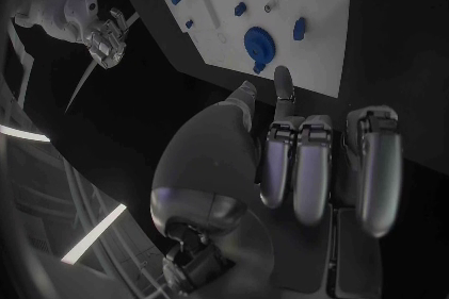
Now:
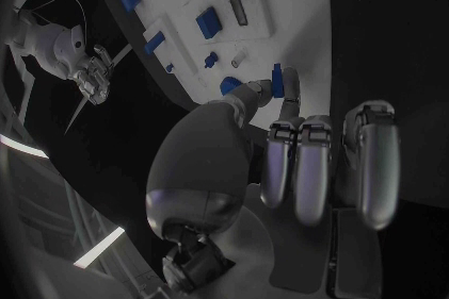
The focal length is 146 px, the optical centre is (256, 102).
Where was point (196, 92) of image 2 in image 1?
[212, 50]
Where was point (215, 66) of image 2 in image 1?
[243, 16]
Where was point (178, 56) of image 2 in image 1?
[201, 10]
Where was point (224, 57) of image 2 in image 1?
[253, 7]
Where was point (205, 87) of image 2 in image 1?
[224, 43]
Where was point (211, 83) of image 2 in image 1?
[233, 37]
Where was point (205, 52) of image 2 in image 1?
[235, 2]
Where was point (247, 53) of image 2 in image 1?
[278, 1]
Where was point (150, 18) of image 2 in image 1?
out of view
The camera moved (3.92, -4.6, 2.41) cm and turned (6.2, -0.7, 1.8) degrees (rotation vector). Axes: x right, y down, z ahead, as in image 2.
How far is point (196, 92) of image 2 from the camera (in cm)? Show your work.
Same point in image 1: (212, 50)
Lens distortion: too large to triangulate
Estimated depth: about 36.5 cm
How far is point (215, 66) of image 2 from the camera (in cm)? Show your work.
Same point in image 1: (243, 16)
Lens distortion: too large to triangulate
Estimated depth: about 22.8 cm
